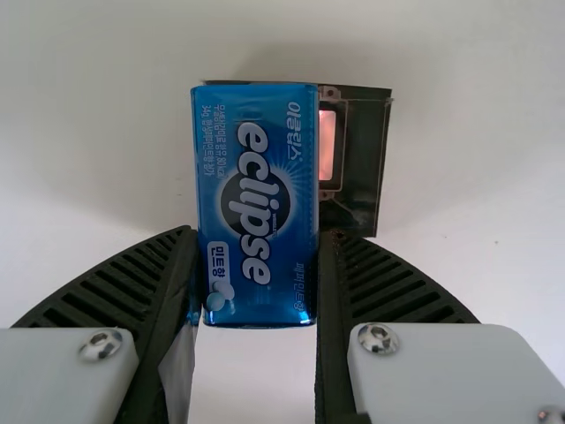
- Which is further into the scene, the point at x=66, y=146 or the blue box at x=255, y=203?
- The point at x=66, y=146.
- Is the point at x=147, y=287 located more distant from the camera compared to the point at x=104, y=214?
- No.
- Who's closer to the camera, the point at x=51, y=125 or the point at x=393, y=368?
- The point at x=393, y=368.
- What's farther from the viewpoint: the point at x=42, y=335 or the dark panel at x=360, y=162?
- The dark panel at x=360, y=162.
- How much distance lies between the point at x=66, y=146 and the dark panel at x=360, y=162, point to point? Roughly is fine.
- Roughly 11 centimetres.
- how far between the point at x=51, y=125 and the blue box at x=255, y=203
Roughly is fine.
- Roughly 9 centimetres.
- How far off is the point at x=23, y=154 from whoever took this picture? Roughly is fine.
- Roughly 13 centimetres.
